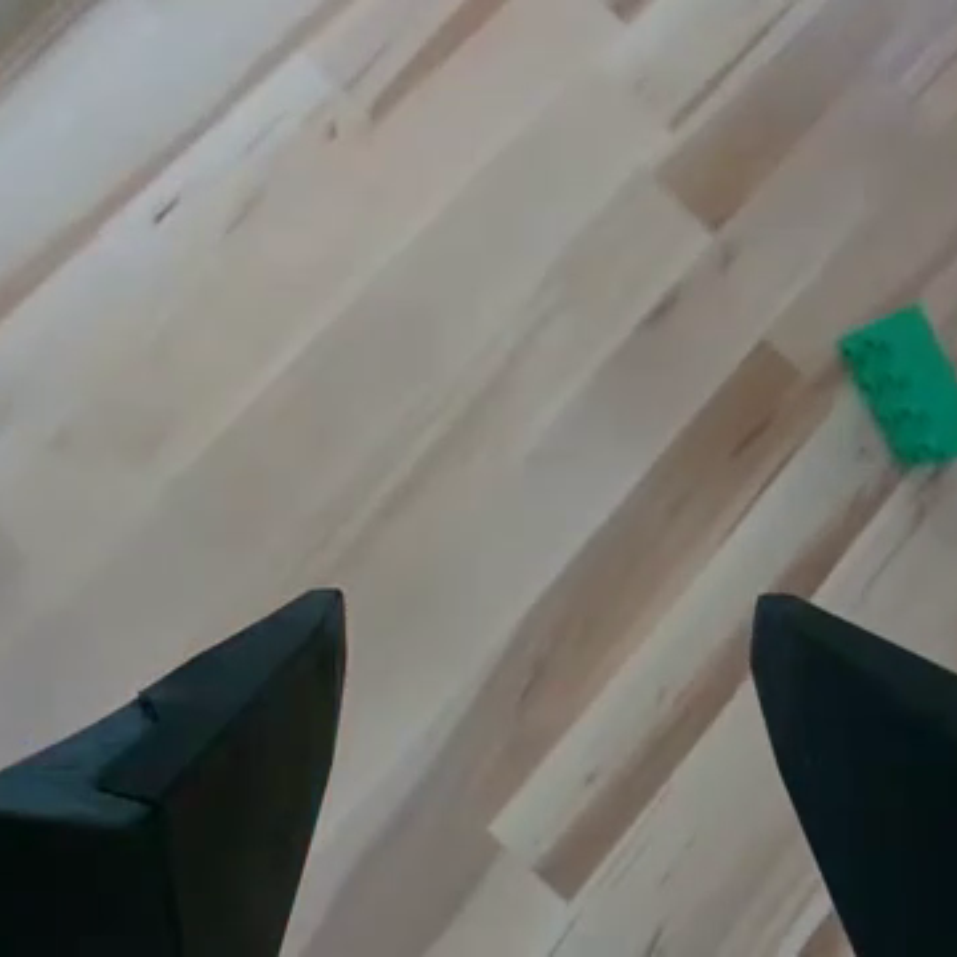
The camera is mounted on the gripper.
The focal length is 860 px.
Estimate the actual length of the green block at (926, 416). In millimetres, please.
63mm
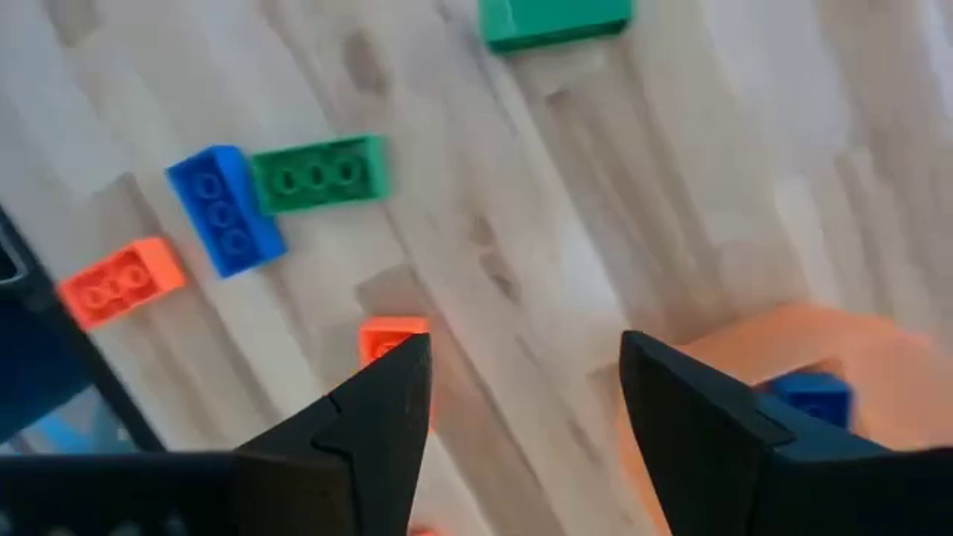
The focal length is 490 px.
Estimate the actual length of the blue block at (210, 177). In millimetres, please.
64mm
